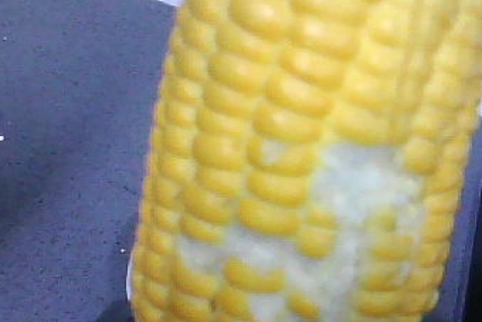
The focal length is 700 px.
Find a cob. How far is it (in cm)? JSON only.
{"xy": [316, 115], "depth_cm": 8.6}
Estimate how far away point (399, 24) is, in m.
0.084
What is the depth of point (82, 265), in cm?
52.1
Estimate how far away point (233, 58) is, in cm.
8.6
